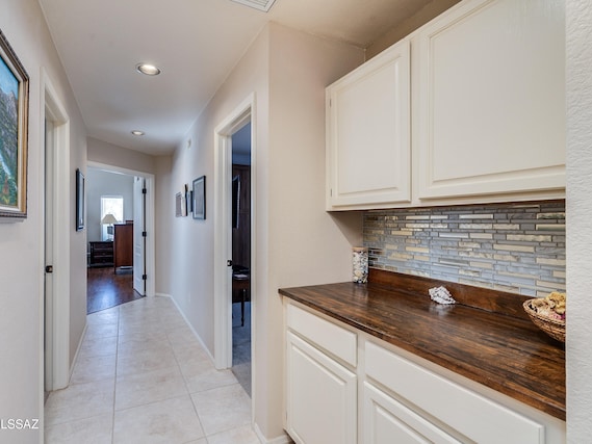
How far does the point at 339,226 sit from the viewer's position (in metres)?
1.97

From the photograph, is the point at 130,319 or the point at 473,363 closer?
the point at 473,363

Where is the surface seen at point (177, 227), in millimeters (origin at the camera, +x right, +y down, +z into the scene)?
(-1628, 71, 4309)

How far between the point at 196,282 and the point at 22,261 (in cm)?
211

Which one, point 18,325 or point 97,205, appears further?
point 97,205

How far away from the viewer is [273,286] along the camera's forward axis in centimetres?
178

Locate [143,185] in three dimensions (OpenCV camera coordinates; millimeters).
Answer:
(-2681, -636, 5481)

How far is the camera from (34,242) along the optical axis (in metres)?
1.50

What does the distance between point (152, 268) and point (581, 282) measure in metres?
5.49

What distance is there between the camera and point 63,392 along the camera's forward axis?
7.42 ft

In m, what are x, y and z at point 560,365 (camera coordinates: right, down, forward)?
(0.69, 0.37, 0.87)

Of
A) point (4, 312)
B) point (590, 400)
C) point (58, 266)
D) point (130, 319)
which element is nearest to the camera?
point (590, 400)

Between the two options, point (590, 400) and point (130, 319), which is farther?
point (130, 319)

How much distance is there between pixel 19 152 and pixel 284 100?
1238 millimetres

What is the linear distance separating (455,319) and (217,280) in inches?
73.5

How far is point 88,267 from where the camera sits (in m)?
8.23

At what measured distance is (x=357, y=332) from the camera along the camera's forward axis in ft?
4.23

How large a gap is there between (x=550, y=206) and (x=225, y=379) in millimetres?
2392

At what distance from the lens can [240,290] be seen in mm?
3707

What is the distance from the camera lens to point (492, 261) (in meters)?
1.39

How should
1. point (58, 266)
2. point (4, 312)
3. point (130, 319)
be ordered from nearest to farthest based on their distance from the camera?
point (4, 312), point (58, 266), point (130, 319)

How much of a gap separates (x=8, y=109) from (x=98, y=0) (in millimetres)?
880

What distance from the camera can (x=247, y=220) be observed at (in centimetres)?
478
